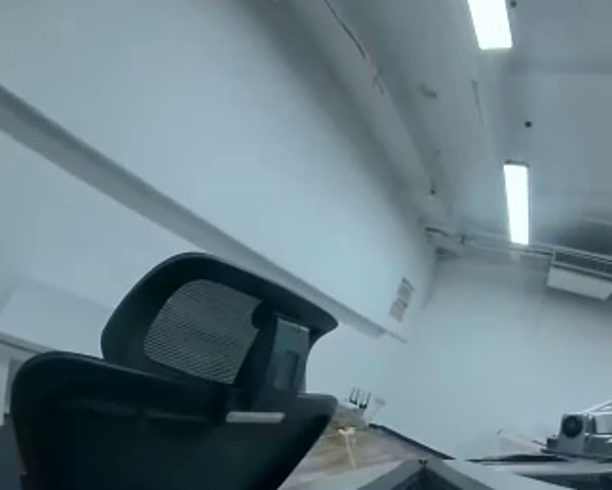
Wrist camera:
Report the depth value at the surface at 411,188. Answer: roughly 326 centimeters
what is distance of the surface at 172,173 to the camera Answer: roughly 176 centimeters
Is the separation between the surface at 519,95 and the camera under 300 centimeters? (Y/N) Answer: Y
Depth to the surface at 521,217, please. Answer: roughly 214 centimeters
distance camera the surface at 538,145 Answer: roughly 202 centimeters
